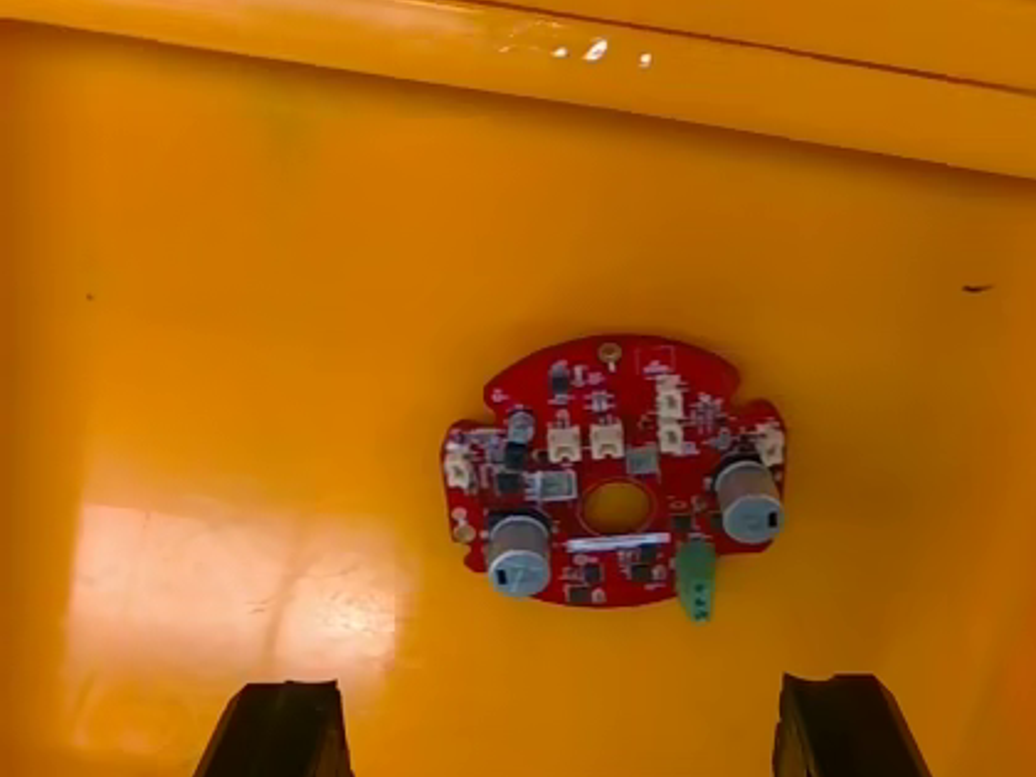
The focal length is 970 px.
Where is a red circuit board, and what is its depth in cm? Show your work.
Position in the image: (664, 420)
Edge pixels: (445, 472), (783, 472)
Span in the image = 783 - 445 = 338 px
True span ≈ 9.0 cm
Depth = focal length · true span / span in the image = 970 · 9.0 / 338 = 25.8 cm
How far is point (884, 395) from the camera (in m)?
0.27
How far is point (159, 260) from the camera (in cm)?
25.0
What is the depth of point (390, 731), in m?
0.30
